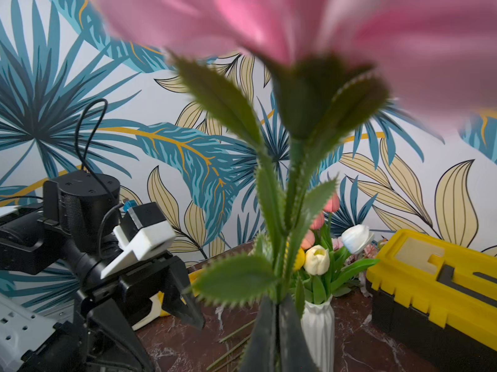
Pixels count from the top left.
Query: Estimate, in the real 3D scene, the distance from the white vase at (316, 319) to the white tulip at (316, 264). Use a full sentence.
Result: Going straight from the white vase at (316, 319) to the white tulip at (316, 264) covers 14.1 cm.
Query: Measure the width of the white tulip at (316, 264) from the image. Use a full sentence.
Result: The white tulip at (316, 264) measures 3.2 cm across.
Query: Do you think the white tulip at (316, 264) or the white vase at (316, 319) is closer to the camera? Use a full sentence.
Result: Checking the white tulip at (316, 264) against the white vase at (316, 319), the one with less depth is the white tulip.
